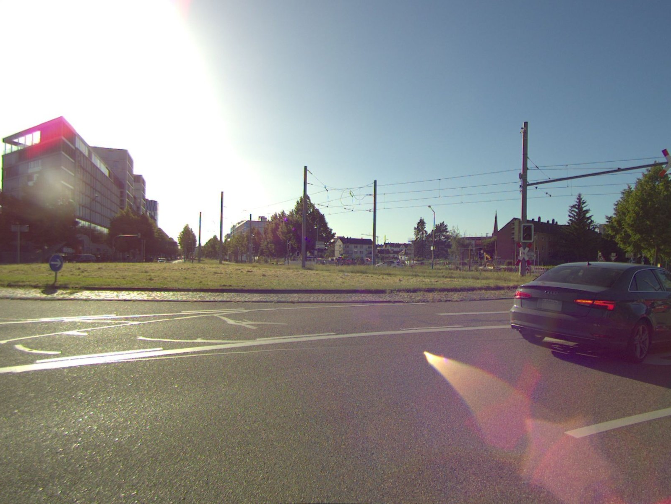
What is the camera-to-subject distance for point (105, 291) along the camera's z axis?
11540 millimetres

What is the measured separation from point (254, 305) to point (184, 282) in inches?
177

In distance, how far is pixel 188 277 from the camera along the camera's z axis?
15.6 metres

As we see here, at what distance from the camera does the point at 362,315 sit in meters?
9.16

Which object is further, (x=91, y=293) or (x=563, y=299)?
(x=91, y=293)

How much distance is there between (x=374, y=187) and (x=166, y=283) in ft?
99.6

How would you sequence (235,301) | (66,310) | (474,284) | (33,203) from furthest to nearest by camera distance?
(33,203) > (474,284) > (235,301) > (66,310)

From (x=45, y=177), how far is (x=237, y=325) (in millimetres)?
64686

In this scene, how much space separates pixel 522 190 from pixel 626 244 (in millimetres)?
35700

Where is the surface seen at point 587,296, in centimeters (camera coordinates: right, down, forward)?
(337, 57, 560)

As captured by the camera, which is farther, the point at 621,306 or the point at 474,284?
the point at 474,284

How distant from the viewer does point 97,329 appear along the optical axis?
7.05 meters

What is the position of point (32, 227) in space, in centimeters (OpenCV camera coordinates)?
(-3986, -306, 5358)

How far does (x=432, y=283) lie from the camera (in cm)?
1599

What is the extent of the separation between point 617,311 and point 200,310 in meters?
7.85

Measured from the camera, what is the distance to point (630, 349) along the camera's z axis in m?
6.73

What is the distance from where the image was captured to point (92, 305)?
9.59 meters

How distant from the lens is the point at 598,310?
5.58 m

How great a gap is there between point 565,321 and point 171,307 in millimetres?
8011

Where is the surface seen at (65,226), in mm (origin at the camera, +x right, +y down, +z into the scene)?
(-38916, -3542, 58820)

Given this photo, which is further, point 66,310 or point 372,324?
point 66,310

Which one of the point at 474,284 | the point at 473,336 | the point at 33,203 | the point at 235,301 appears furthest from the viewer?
the point at 33,203

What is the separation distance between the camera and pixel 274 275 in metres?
18.2
